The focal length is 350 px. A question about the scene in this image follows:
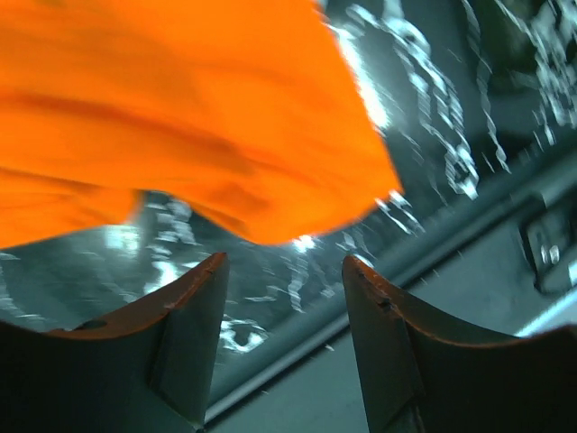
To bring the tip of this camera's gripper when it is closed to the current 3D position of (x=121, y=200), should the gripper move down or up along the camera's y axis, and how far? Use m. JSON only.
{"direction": "up", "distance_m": 0.031}

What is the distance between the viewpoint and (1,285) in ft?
0.673

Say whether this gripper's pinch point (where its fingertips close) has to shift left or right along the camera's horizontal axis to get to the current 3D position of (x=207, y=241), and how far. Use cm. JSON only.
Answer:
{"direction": "left", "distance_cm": 5.2}

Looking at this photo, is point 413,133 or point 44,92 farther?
point 413,133

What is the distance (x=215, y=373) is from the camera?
262mm

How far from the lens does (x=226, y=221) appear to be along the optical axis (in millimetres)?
228

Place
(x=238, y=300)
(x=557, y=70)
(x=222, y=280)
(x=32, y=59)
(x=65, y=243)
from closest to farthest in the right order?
1. (x=222, y=280)
2. (x=32, y=59)
3. (x=65, y=243)
4. (x=238, y=300)
5. (x=557, y=70)

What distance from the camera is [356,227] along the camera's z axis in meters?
0.261

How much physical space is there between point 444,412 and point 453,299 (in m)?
0.272

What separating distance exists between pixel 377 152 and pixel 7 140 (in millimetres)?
219

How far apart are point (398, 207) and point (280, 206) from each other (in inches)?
3.73

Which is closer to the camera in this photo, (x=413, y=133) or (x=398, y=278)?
(x=413, y=133)

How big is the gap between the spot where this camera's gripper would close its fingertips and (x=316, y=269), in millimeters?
116

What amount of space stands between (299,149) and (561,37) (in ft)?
0.740

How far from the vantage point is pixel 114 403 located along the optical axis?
0.061 metres

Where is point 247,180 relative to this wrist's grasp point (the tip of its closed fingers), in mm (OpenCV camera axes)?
(-25, -44, 74)

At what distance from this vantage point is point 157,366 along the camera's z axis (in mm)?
74

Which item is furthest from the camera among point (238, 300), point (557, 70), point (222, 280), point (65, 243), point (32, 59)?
point (557, 70)

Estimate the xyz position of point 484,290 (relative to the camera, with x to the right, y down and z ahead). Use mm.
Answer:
(173, 63, 311)

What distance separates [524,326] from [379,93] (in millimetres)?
270

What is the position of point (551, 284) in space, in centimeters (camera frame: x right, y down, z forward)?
(24.3, 6.0, 32.2)

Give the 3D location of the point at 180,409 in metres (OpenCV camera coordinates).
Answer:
(-0.028, 0.048, 0.089)

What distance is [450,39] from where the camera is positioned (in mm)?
242

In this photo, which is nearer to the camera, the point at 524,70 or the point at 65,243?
the point at 65,243

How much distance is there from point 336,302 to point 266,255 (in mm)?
72

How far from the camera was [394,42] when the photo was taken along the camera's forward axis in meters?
0.232

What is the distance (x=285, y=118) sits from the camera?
219mm
